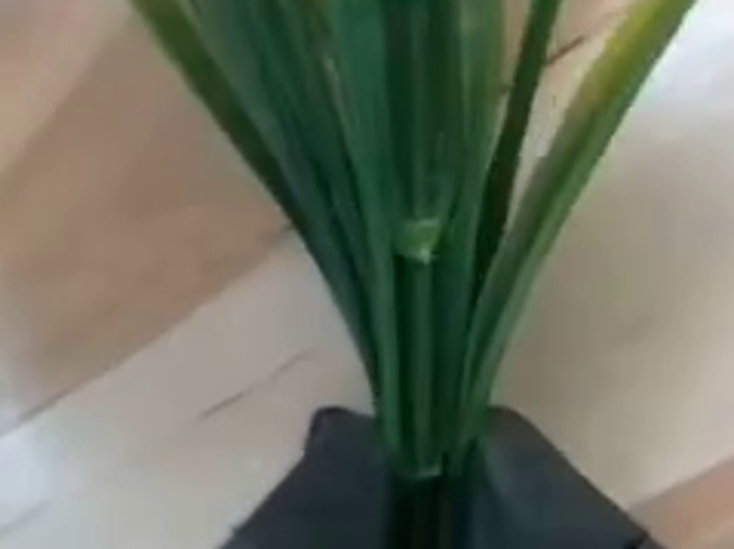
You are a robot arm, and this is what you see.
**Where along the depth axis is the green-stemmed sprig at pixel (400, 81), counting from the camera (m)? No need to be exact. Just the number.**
0.10

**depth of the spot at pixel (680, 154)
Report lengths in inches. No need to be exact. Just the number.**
4

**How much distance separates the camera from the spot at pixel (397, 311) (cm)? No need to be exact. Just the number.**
10

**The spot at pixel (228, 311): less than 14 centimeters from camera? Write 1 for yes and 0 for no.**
1

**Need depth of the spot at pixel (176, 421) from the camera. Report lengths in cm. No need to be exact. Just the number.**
11

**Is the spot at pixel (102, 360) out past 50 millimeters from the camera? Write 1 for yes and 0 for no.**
1

